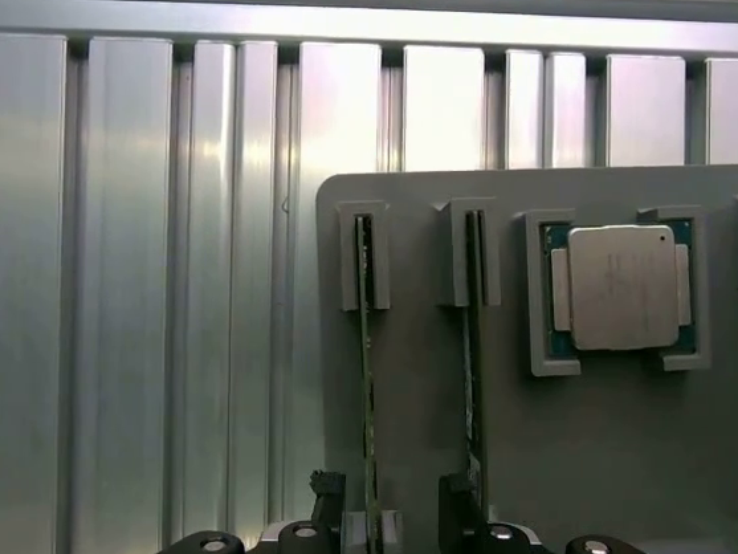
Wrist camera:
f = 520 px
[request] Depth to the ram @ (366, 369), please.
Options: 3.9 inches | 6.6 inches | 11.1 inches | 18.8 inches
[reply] 6.6 inches
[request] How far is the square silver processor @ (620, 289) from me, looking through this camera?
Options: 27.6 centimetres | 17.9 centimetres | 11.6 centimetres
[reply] 17.9 centimetres
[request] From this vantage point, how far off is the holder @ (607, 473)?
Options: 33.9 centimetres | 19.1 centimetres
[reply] 19.1 centimetres
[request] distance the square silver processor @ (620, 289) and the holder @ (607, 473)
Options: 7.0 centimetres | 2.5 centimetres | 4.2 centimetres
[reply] 7.0 centimetres
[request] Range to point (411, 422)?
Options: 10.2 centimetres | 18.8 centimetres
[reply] 18.8 centimetres
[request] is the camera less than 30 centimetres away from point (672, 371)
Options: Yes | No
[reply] Yes
